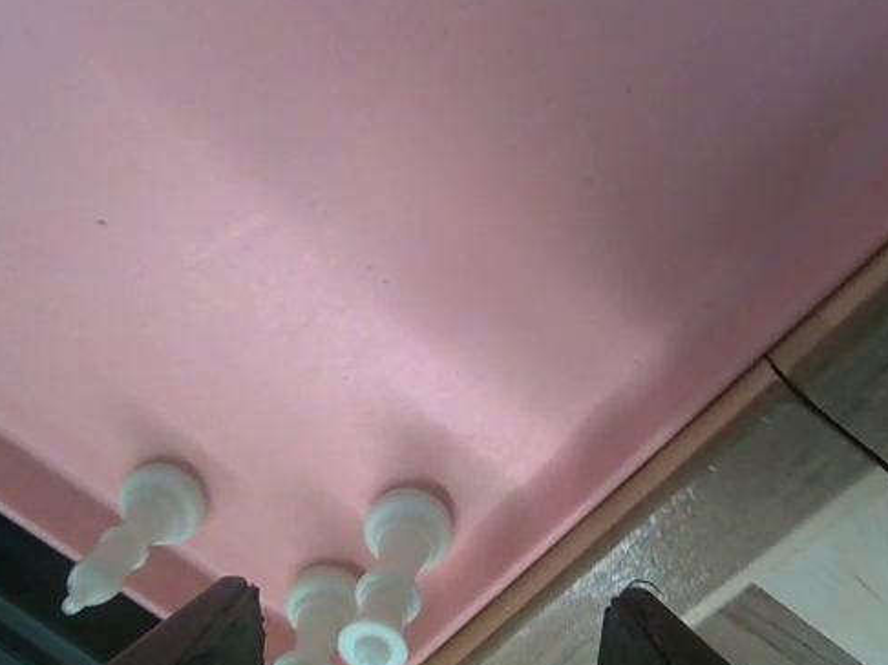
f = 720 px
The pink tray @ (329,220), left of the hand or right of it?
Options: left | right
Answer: left
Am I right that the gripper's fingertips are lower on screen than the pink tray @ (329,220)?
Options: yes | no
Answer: yes
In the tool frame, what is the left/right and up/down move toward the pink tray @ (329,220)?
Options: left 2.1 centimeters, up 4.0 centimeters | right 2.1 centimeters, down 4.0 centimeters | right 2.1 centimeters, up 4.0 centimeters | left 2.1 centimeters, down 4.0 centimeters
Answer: left 2.1 centimeters, up 4.0 centimeters
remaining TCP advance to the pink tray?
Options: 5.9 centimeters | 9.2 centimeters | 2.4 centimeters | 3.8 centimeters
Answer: 5.9 centimeters
